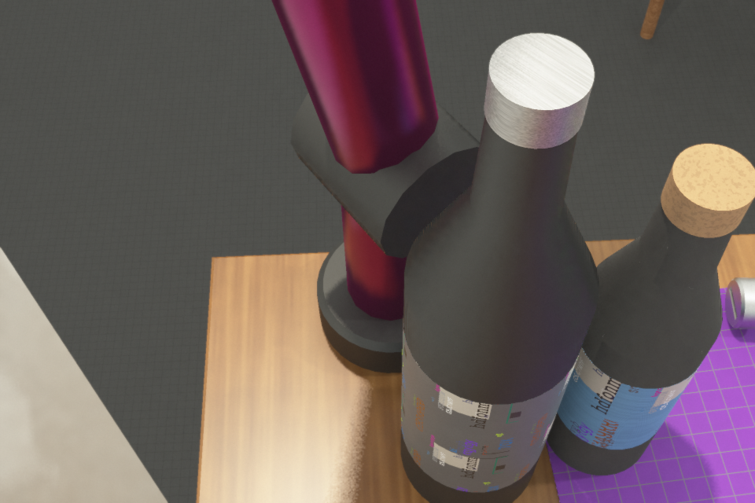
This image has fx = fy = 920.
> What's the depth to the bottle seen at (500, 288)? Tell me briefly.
Somewhere near 12.7 in.
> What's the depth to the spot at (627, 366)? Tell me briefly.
Somewhere near 15.7 in.
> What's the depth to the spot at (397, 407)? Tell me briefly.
Somewhere near 20.9 in.
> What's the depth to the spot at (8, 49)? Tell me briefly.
Somewhere near 79.0 in.
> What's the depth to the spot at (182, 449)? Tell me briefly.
Somewhere near 59.5 in.
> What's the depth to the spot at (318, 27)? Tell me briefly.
Somewhere near 12.5 in.
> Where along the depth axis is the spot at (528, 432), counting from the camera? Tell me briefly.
Looks like 16.0 in.
